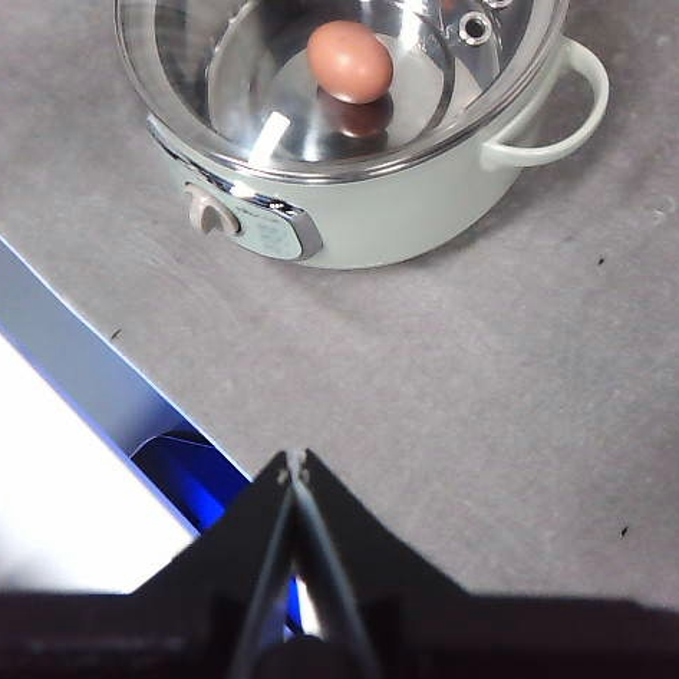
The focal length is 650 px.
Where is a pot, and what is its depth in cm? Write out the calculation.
Location: (401, 228)
Edges: (152, 134), (590, 134)
Apparent size = 590 − 152 = 438 px
Physical size ≈ 22.6 cm
Depth = focal length × physical size ÷ apparent size = 650 × 22.6 ÷ 438 = 33.5 cm
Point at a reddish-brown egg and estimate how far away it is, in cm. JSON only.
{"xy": [348, 59], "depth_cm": 38.3}
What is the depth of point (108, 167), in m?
0.498
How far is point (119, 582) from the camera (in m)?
0.416
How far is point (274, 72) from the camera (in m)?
0.457
